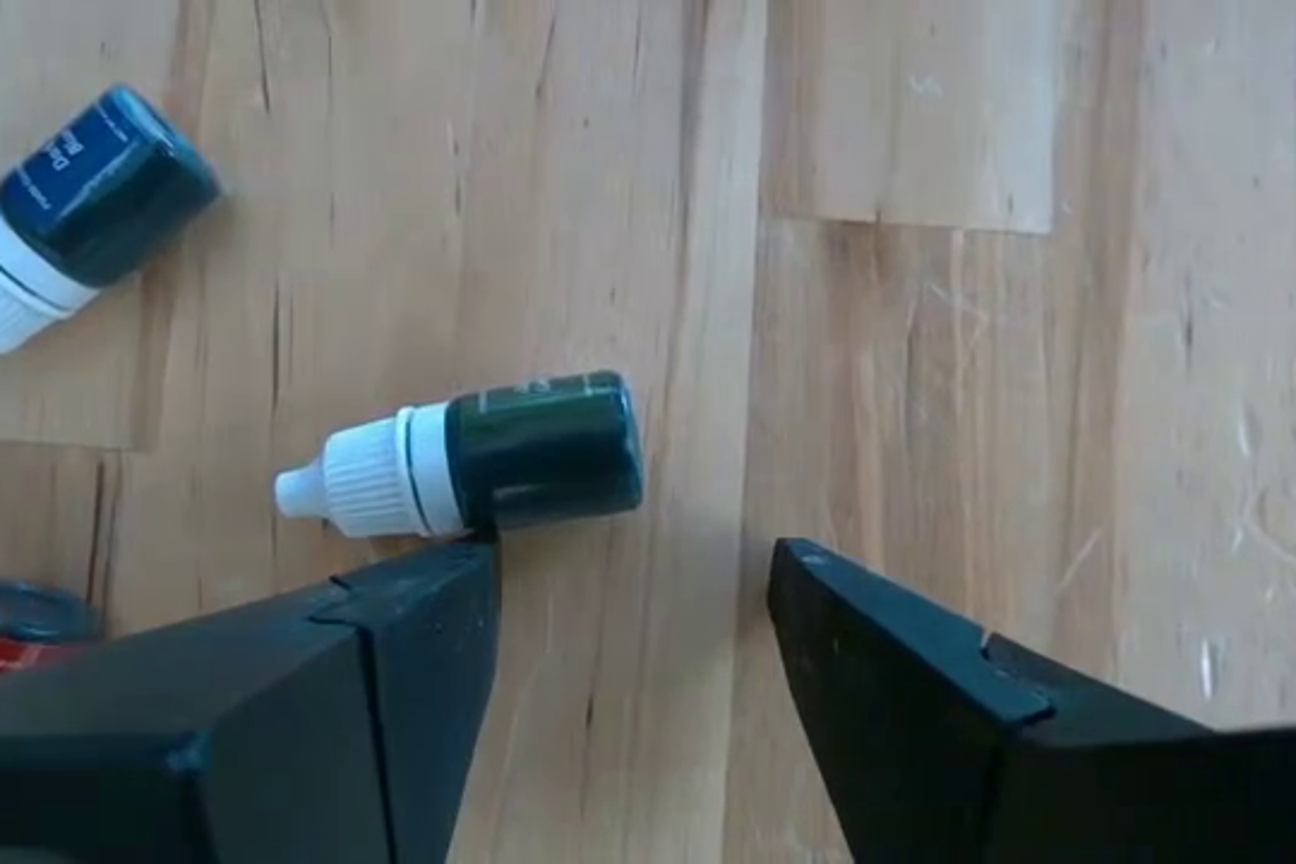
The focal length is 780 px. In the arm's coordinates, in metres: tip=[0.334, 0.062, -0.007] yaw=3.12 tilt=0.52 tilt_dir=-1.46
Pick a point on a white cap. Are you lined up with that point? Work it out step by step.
White cap: at (375, 483)
Going straight down, the gripper lands at: (650, 565)
Gap right in the image ~ -0.036 m
Gap up in the image ~ 0.011 m
Image right, in the arm's axes = (cos(yaw), sin(yaw)) = (cos(3.12), sin(3.12)) = (-1.000, 0.022)
Image up, in the arm's axes = (-sin(yaw), cos(yaw)) = (-0.022, -1.000)
Move = gap right * image right + gap up * image up = -0.036 * (-1.000, 0.022) + 0.011 * (-0.022, -1.000) = (0.036, -0.012) m
Target = tip + move = (0.334, 0.062) + (0.036, -0.012) = (0.370, 0.050) m
Distance to move = sqrt(0.036**2 + (-0.012)**2) = 0.038 m
Lined up (within 0.02 m)? 0.038 >= 0.02, so no
